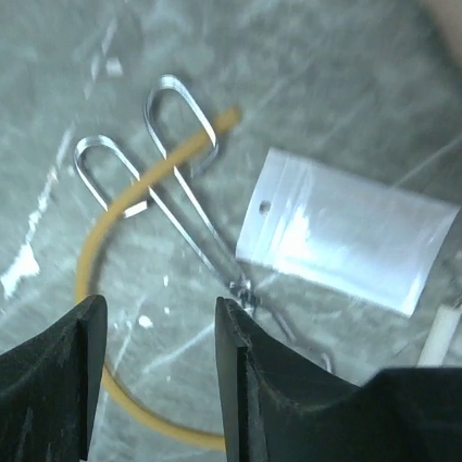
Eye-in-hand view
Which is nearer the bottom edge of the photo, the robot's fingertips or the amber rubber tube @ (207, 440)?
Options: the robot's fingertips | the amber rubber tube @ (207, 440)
the amber rubber tube @ (207, 440)

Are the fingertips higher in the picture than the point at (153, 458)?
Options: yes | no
yes

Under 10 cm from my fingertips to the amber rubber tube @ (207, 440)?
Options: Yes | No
No

